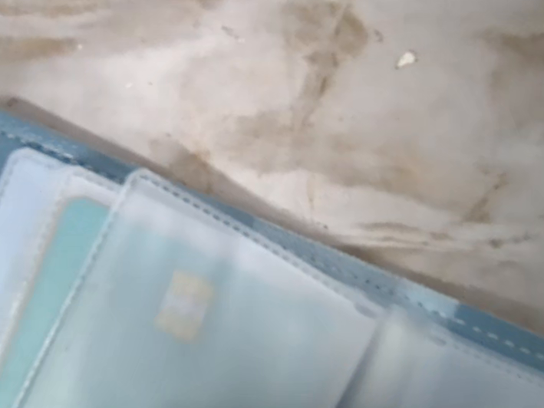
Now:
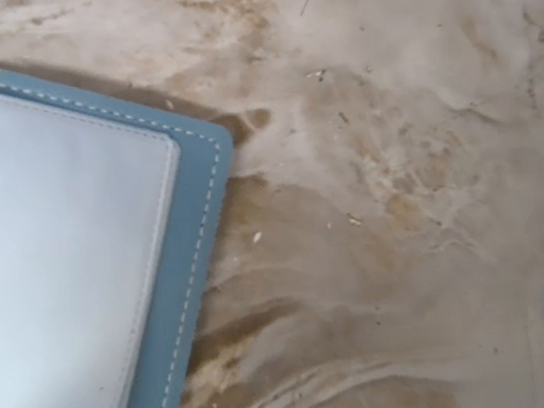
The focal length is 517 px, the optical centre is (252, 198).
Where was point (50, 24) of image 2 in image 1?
[509, 249]
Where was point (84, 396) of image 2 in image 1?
out of view
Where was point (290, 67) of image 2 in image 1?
out of view
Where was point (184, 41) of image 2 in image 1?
out of view
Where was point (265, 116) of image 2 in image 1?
out of view
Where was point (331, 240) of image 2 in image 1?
out of view
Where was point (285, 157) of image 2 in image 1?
out of view
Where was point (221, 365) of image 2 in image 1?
out of view
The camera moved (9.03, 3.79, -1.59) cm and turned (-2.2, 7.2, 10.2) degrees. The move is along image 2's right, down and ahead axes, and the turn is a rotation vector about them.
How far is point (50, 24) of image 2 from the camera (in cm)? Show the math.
Match in image 1: (509, 249)
Lens distortion: small, but non-square pixels can throw off triangulation
Depth by eye ≈ 12.9 cm
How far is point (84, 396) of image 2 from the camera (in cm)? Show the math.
Match in image 1: out of view, so can't triangulate
Depth by eye ≈ 12.1 cm
